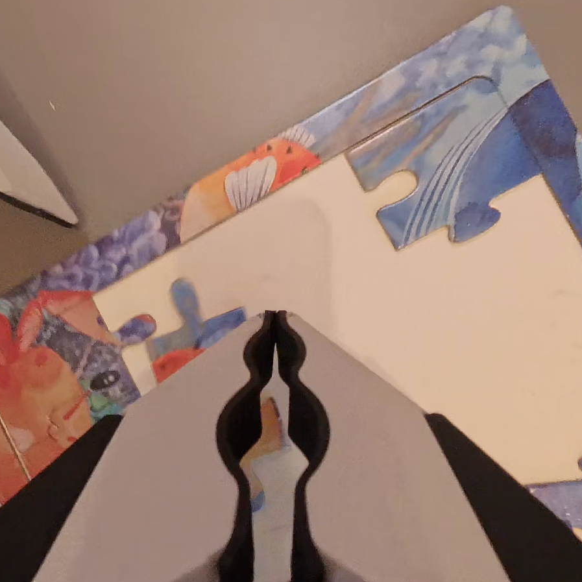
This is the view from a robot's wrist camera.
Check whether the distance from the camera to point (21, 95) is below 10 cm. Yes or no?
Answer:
no
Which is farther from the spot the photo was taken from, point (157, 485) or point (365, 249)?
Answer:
point (365, 249)
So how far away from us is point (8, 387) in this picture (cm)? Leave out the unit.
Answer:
16.9
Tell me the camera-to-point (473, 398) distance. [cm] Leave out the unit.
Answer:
15.5
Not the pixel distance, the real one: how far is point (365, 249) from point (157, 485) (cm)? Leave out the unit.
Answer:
10.7
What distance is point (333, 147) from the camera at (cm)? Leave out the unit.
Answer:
16.9
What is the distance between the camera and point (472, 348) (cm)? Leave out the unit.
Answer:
15.7
